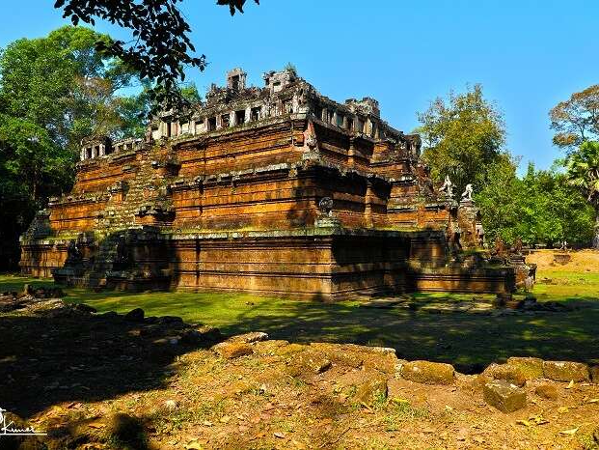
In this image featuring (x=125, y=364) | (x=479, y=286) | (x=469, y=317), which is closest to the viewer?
(x=125, y=364)

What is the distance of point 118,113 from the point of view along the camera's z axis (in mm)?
48252

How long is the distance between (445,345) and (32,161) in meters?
38.6

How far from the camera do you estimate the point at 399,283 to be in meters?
20.1

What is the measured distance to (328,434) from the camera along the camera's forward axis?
174 inches

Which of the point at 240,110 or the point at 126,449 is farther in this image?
the point at 240,110

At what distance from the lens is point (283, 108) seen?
21.6 meters

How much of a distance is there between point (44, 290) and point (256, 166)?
975 cm

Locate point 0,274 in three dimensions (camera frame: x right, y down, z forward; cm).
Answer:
(-2101, 349, 3174)

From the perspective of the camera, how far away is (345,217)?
65.7 ft

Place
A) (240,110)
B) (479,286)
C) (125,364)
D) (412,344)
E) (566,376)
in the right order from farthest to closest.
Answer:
(240,110), (479,286), (412,344), (125,364), (566,376)

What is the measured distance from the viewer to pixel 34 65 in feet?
129

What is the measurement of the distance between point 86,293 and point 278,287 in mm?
8726

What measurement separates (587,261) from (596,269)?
1.98 m

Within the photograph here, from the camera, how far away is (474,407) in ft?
15.5

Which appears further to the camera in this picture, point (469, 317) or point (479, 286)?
point (479, 286)

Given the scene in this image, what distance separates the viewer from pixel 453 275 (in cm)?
1951

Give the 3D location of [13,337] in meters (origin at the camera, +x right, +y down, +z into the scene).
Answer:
(-5.25, 2.07, 8.31)

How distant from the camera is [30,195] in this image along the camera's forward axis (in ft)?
131

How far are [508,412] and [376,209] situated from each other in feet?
57.8

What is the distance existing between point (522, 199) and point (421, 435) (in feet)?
145

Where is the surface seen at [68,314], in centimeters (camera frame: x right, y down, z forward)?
(-551, 213, 1079)

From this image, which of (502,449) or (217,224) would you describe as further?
(217,224)
